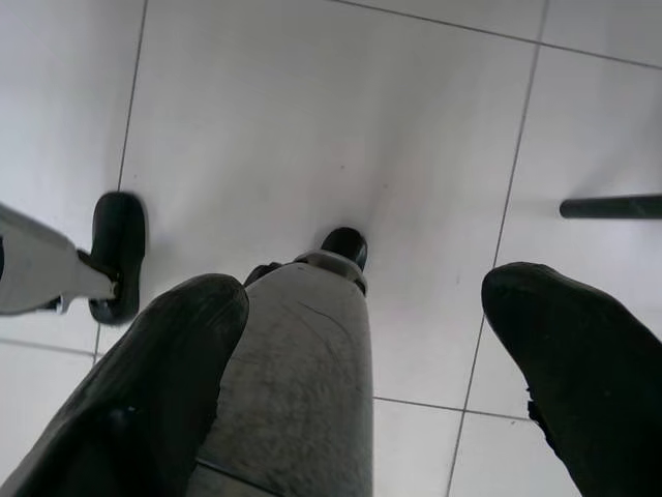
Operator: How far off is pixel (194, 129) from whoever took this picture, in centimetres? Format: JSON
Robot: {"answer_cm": 59.0}
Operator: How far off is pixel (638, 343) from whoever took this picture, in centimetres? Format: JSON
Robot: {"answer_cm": 6.4}
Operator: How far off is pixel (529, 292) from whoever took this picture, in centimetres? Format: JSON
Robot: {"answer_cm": 8.6}
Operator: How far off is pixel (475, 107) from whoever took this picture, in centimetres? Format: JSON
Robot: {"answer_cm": 60.3}
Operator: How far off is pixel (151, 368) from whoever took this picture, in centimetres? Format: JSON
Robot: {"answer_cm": 6.3}
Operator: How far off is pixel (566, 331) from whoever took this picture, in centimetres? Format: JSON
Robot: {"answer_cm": 7.4}
